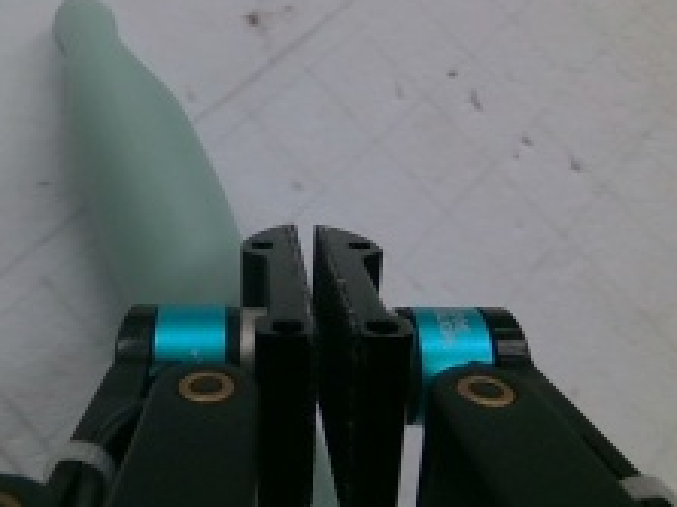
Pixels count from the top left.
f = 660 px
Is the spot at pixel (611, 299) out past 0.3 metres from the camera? No
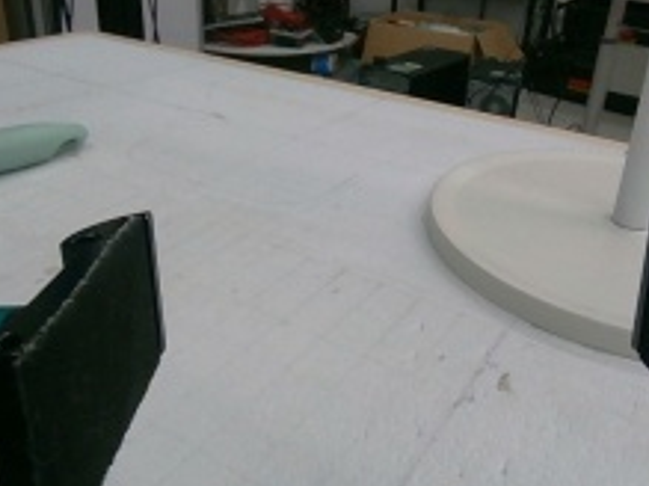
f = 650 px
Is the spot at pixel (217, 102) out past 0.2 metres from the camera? Yes
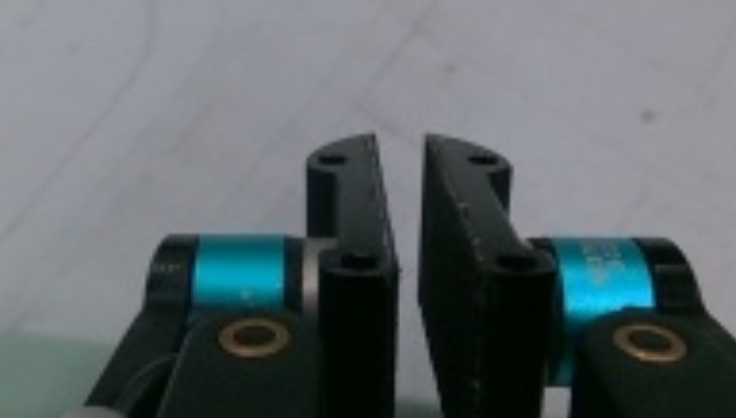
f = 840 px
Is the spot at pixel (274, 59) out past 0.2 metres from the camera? No
